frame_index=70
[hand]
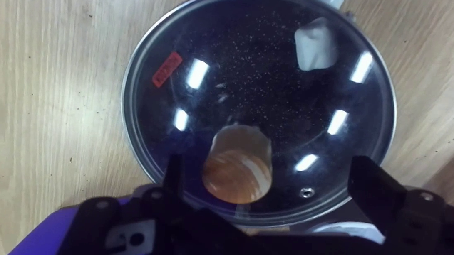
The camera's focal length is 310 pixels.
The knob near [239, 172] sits 15.9 cm from the camera.
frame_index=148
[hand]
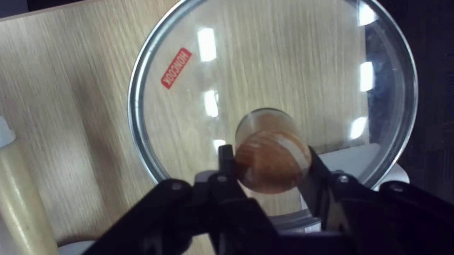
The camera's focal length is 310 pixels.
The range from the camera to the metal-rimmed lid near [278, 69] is 28.2 cm.
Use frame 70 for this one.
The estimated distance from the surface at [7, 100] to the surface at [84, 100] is 9.8 cm.
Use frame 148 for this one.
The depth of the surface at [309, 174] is 14.9 cm.
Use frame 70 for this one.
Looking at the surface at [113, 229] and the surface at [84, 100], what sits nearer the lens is the surface at [113, 229].
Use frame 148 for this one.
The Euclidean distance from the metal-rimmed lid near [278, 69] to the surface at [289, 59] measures 1.3 cm.
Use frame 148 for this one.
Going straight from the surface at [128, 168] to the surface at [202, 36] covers 14.3 cm.
